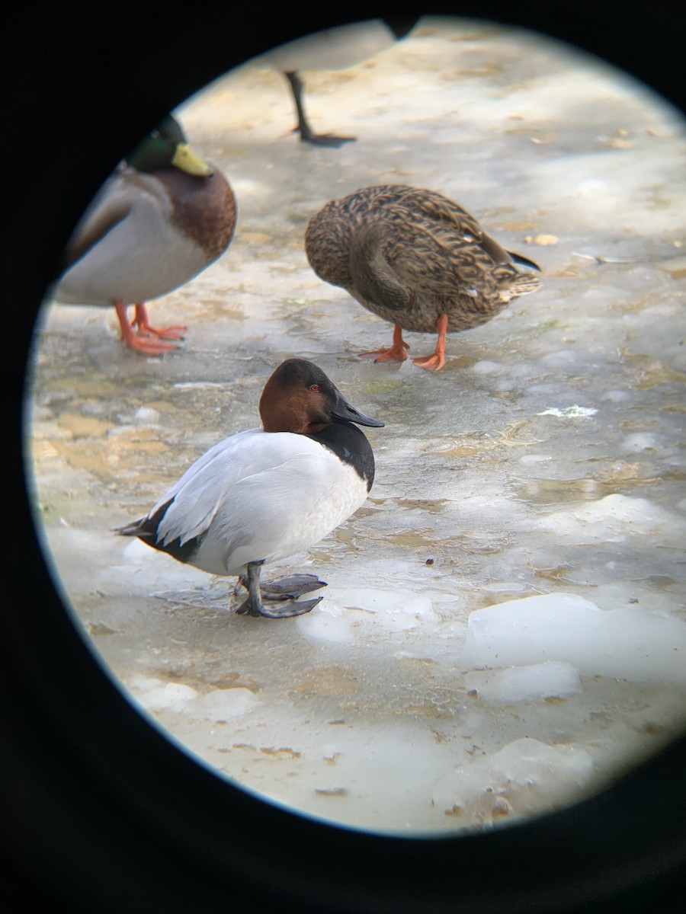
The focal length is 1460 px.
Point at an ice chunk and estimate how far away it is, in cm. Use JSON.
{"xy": [514, 782], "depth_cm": 166.9}
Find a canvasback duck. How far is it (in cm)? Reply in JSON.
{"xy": [268, 490], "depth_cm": 188.8}
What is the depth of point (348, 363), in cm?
262.8
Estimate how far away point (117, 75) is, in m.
1.194
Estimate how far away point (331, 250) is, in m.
2.632
